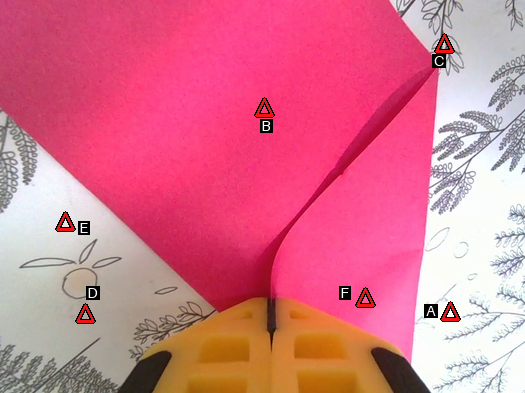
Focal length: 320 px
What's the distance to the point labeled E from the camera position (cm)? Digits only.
7.9
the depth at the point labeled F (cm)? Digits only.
10.1
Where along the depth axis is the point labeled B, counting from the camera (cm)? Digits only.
8.7
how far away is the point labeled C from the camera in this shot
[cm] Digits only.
9.9
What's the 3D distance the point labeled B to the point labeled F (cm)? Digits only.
6.6
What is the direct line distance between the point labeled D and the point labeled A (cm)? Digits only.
11.8
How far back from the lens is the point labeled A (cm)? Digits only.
11.3
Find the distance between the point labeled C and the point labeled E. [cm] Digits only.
12.0
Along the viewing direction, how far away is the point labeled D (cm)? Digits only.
8.3
